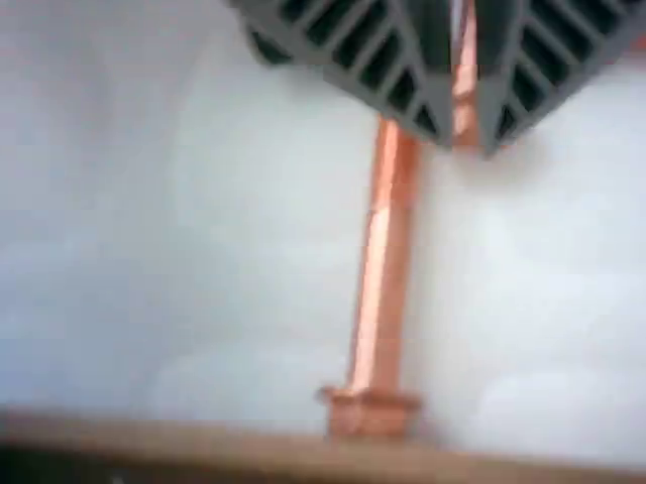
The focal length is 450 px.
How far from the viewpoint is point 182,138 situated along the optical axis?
19.4cm

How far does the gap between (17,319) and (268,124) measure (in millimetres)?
137

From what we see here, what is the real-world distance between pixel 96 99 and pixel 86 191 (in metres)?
0.038

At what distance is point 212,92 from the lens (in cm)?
19.2

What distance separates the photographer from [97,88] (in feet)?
0.617

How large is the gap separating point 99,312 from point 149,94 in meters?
0.096

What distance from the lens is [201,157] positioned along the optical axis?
0.196m

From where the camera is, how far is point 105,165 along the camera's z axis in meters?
0.193

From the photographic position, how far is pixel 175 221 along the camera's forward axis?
7.81 inches

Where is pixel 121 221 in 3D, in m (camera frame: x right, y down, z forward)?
(-0.086, -0.009, 0.197)

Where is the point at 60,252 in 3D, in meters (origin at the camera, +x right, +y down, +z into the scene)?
(-0.112, 0.005, 0.196)

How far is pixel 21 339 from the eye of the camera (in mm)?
198

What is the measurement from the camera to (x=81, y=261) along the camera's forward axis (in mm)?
197

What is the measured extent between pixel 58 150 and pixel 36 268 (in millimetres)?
51

